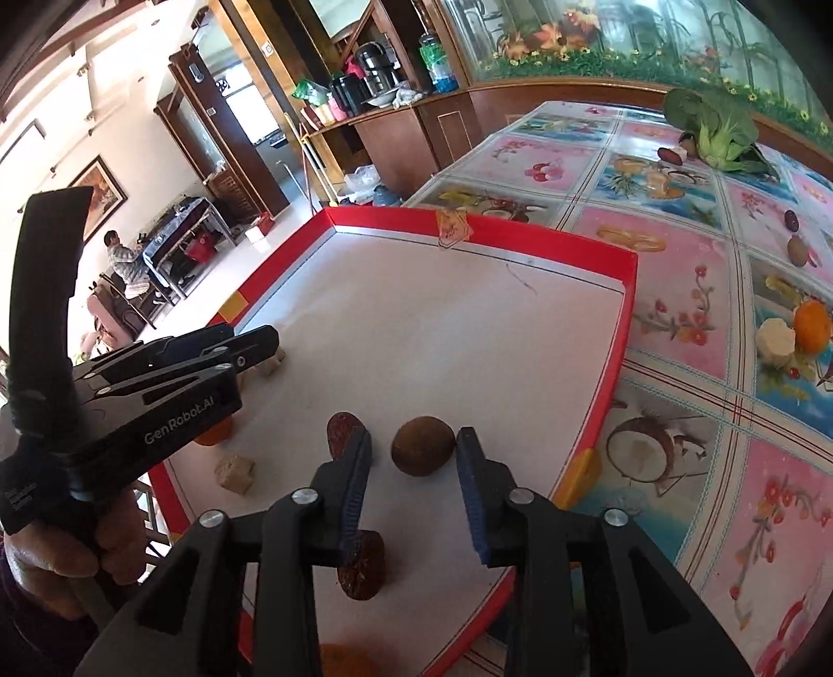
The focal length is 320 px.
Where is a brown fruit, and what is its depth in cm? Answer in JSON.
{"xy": [423, 446], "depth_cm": 11.6}
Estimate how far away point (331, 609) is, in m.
0.10
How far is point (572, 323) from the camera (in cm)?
15.0
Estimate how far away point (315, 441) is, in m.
0.15
